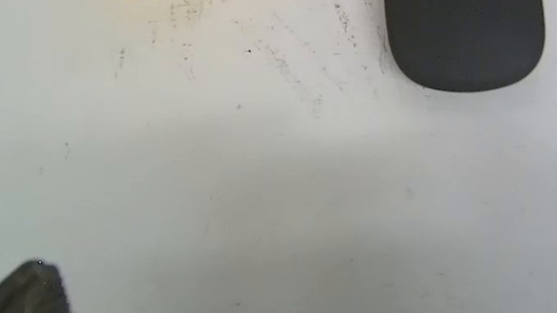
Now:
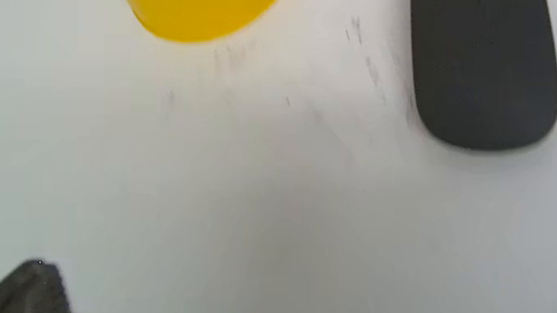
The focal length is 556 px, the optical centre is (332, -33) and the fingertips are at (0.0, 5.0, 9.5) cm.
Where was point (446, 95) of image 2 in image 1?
[421, 35]
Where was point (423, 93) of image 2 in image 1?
[397, 35]
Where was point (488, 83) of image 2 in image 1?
[468, 19]
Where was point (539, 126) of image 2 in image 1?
[524, 62]
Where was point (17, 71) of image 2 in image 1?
out of view
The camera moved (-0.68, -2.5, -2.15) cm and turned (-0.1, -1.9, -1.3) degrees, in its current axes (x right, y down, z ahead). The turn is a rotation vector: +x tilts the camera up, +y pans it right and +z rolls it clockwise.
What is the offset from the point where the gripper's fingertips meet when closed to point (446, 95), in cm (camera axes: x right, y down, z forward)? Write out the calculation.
In image 1: (421, 35)
Lens distortion: small
Corrected for the turn = (421, 35) rotated by (0.1, 1.9, 1.3) degrees = (438, 37)
Disparity in y = 37 − 95 = -58 px
Pixels from centre = 37 − (-33) = 70 px
Depth = (focal length × move down − pixels from centre × move ahead) / disparity = (556 × (-2.5) − 70 × (-2.15)) / (-58) = (-1390 − (-150.5)) / (-58) = -1239.5 / (-58) = 21.4 cm
Right of the camera ≈ 4.4 cm
Down from the camera ≈ 4.6 cm
From the fingertips = (right, down, depth) − fingertips = (4.4, 4.6, 21.4) − (0.0, 5.0, 9.5) = (4.4, -0.4, 11.9) cm
Between the fingers? no
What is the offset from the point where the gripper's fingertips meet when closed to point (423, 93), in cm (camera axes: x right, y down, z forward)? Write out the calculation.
In image 1: (397, 35)
Lens distortion: small
Corrected for the turn = (397, 35) rotated by (0.1, 1.9, 1.3) degrees = (414, 36)
Disparity in y = 36 − 93 = -57 px
Pixels from centre = 36 − (-33) = 69 px
Depth = (focal length × move down − pixels from centre × move ahead) / disparity = (556 × (-2.5) − 69 × (-2.15)) / (-57) = (-1390 − (-148.35)) / (-57) = -1241.65 / (-57) = 21.8 cm
Right of the camera ≈ 3.6 cm
Down from the camera ≈ 4.6 cm
From the fingertips = (right, down, depth) − fingertips = (3.6, 4.6, 21.8) − (0.0, 5.0, 9.5) = (3.6, -0.4, 12.3) cm
Between the fingers? no
